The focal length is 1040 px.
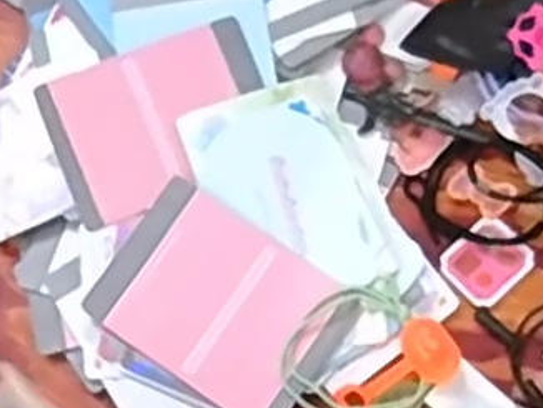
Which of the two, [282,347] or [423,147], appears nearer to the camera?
[282,347]

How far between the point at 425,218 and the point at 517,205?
37mm

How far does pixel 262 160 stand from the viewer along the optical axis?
41.4 centimetres

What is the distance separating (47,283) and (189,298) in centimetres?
5.8

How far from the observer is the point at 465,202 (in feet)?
1.386

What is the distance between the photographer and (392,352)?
39.7cm

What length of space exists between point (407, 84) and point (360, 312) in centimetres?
10.2

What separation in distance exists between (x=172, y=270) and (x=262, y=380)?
5.4 centimetres

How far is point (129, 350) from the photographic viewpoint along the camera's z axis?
1.298 feet

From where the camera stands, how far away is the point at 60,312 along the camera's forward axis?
0.405m

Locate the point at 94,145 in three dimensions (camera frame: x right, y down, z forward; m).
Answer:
(-0.071, -0.023, 0.418)

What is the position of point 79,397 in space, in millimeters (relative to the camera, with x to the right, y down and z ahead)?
(-74, 75, 405)

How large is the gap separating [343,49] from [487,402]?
0.155 metres

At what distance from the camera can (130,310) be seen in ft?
1.303

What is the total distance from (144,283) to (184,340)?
27 mm

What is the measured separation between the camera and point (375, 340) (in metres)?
0.398

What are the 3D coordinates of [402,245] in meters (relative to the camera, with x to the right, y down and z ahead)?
(0.051, 0.016, 0.407)

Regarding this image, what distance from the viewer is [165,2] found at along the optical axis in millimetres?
433

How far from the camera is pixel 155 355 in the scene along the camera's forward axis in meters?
0.394
